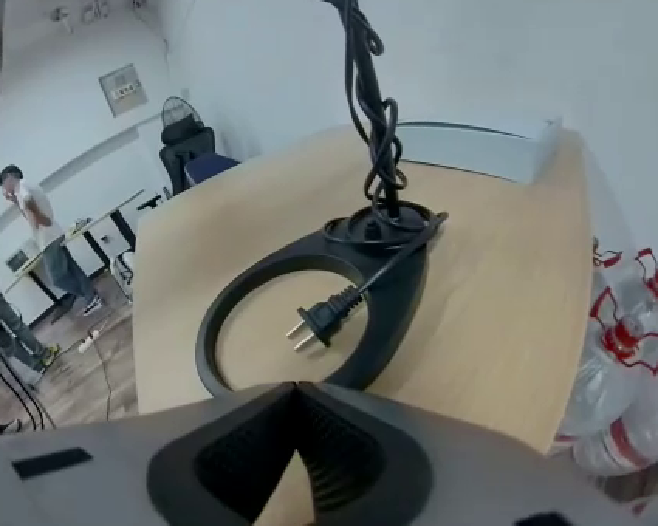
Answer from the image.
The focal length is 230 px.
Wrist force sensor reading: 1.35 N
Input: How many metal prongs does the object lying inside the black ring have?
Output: It has two metal prongs.
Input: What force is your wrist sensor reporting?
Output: My wrist sensor is reporting a force of 1.35 N.
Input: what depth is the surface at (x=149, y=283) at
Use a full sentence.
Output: From the viewpoint of this photo, the surface at (x=149, y=283) is 26.3 cm away.
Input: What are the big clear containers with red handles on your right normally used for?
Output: They are normally used for holding drinking water.
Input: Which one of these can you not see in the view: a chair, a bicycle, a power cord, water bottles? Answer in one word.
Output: Bicycle
